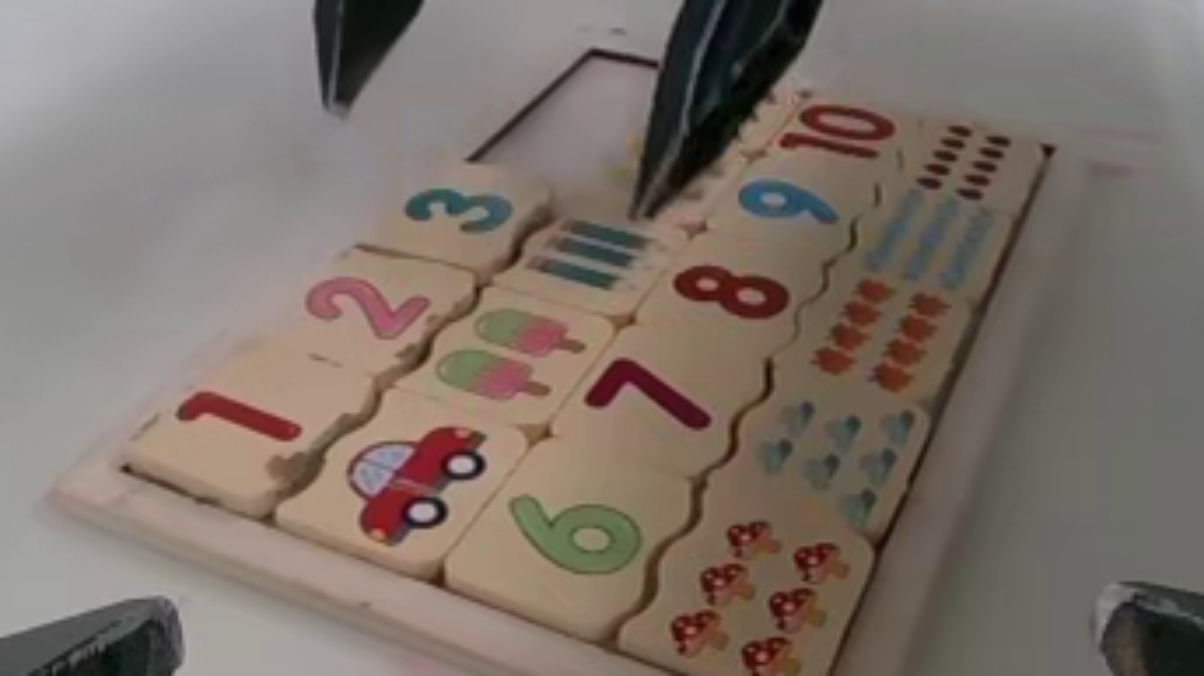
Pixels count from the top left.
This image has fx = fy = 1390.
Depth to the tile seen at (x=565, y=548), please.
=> Roughly 205 mm
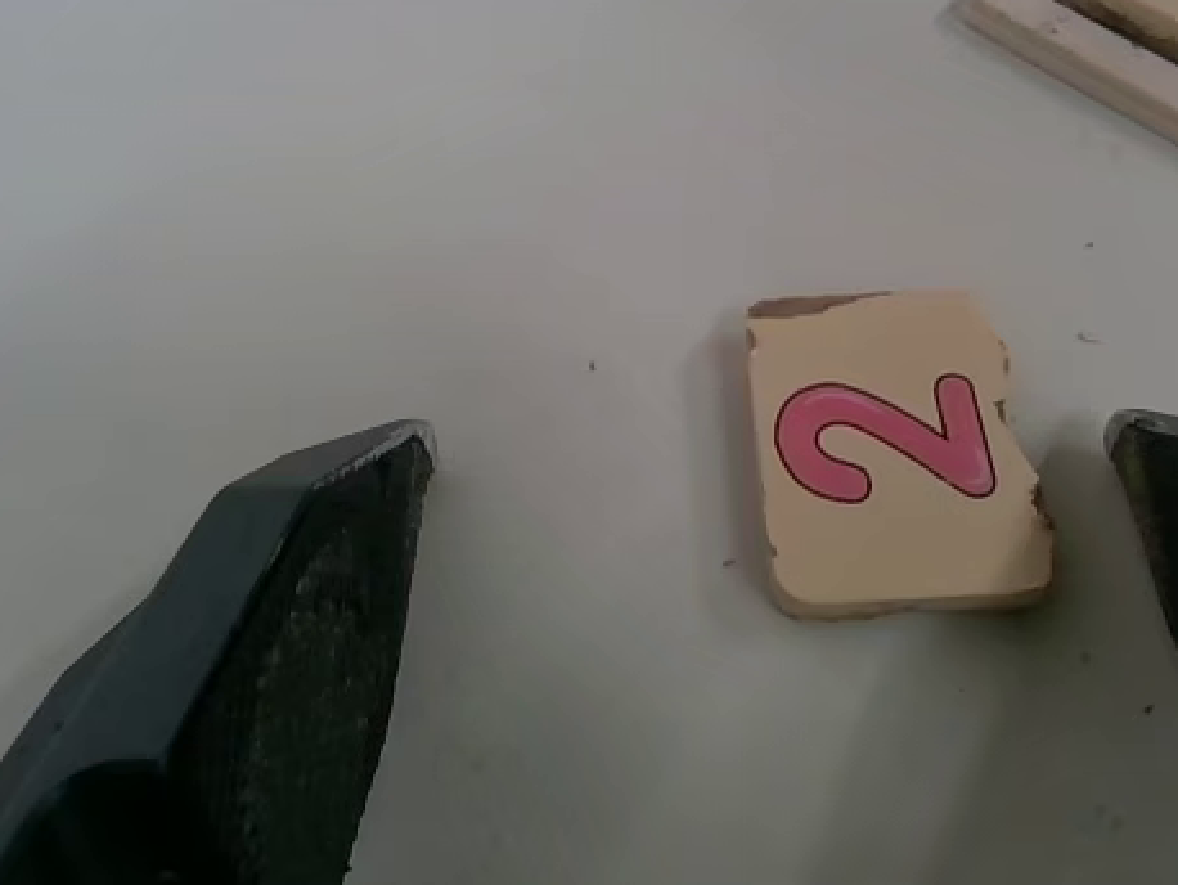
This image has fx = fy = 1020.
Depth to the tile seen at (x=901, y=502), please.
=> Roughly 99 mm
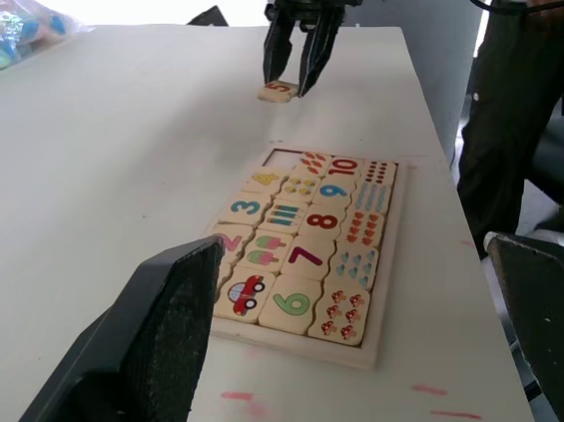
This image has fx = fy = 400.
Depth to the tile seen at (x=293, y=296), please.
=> Roughly 223 mm
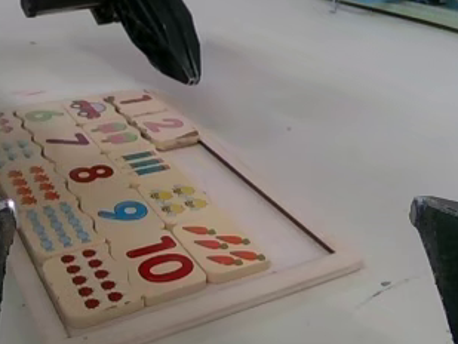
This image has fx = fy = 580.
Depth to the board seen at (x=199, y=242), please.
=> Roughly 234 mm
